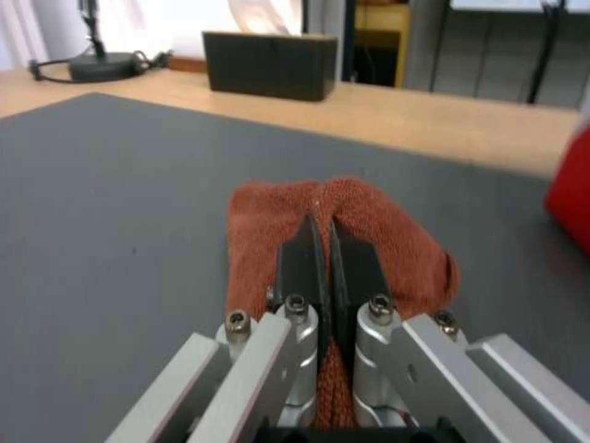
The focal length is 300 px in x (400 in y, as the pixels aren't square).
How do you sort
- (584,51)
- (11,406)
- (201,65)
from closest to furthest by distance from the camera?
(11,406)
(201,65)
(584,51)

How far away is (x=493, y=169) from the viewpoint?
0.328 metres

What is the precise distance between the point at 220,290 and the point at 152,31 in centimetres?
80.4

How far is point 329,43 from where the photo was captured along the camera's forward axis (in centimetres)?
50.5

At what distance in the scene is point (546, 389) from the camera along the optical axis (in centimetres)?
6.5

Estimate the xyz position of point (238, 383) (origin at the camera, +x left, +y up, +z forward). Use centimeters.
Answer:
(1.3, -2.7, 6.6)

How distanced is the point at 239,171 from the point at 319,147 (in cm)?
10.7

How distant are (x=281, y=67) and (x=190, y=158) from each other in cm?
24.5

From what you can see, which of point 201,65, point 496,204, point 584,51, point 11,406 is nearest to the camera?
point 11,406

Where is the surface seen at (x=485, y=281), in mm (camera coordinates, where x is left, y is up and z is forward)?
(-129, -30, 201)

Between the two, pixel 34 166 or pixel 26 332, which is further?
pixel 34 166

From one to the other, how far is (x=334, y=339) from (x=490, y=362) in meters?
0.046

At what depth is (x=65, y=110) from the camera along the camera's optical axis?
0.491 metres

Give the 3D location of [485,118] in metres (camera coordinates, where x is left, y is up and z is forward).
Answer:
(-0.298, 0.122, 0.465)

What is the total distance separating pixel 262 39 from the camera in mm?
509

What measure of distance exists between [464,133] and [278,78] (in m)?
0.305

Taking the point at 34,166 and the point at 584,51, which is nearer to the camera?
the point at 34,166

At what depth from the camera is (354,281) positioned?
10.2cm

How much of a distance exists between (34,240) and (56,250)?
27mm

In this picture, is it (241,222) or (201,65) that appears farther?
(201,65)

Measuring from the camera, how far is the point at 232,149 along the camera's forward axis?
365 millimetres

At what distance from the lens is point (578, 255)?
22.2 cm

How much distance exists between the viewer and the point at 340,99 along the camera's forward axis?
541 millimetres
